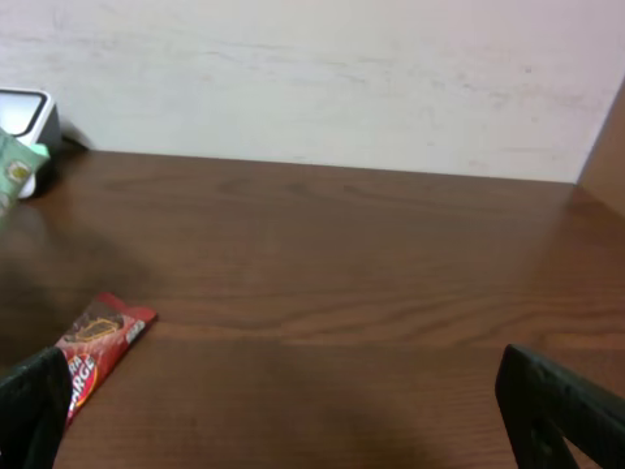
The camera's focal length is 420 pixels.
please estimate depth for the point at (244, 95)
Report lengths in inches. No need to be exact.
22 inches
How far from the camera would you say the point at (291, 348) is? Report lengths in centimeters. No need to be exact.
31 centimeters
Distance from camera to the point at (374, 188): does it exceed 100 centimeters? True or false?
False
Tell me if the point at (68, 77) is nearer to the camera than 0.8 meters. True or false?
True
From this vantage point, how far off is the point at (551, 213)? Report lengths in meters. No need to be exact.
0.58 meters
